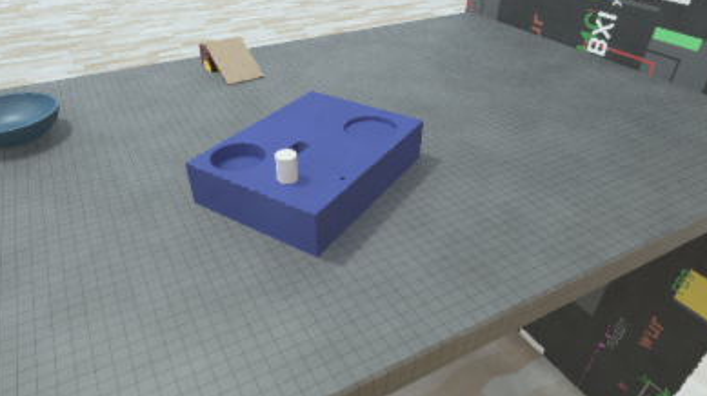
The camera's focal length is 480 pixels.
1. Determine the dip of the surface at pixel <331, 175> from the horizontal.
~0 degrees
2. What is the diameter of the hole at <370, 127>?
~5.1 cm
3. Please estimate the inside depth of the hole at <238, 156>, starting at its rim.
~1.4 cm
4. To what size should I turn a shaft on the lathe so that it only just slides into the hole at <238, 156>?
~4.8 cm
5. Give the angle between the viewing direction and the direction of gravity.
~55 degrees
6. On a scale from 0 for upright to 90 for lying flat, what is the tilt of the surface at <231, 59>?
~62 degrees
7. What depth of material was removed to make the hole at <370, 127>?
~0.5 cm
